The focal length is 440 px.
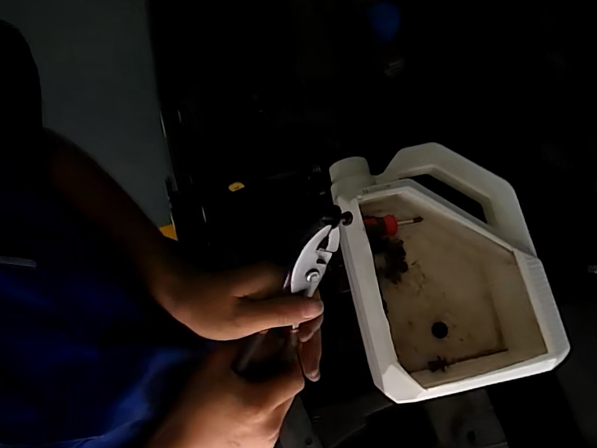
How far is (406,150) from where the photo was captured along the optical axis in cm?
52.5

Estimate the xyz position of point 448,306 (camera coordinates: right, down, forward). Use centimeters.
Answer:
(19.0, 10.4, 55.7)

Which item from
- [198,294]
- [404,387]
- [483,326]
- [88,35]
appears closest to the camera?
[198,294]

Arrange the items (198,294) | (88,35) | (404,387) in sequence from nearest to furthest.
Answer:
(198,294), (404,387), (88,35)

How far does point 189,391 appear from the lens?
1.229ft

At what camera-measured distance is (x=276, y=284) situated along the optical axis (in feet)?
1.124

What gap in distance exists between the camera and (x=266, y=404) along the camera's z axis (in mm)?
354

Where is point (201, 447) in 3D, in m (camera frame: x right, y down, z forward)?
(-0.082, 0.188, 0.368)

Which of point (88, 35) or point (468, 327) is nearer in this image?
point (468, 327)

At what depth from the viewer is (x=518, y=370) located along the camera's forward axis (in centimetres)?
43.7

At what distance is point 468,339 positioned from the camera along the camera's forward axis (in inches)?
21.41

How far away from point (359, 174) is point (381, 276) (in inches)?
5.43

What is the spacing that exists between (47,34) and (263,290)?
75.8cm

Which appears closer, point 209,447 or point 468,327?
point 209,447

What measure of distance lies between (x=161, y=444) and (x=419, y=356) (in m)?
0.314

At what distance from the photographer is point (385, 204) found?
572 millimetres

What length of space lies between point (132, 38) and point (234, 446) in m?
0.673

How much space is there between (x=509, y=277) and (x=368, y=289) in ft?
0.689

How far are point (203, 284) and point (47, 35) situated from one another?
72.1 centimetres

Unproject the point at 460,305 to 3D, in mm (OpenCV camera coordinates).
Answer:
(206, 103, 556)

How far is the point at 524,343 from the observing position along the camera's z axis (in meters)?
0.528

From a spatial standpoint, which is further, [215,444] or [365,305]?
[365,305]

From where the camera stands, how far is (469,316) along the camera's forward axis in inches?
21.71
